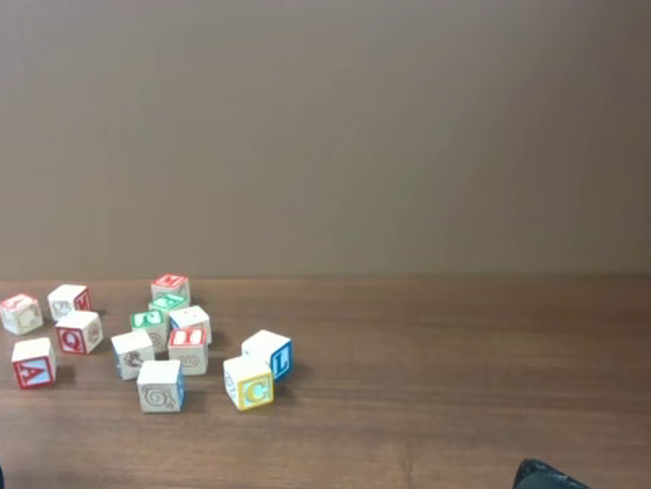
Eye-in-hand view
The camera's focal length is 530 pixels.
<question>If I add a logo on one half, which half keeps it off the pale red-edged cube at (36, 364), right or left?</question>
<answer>right</answer>
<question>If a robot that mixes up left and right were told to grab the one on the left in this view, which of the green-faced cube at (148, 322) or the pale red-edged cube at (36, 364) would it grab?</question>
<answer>the green-faced cube</answer>
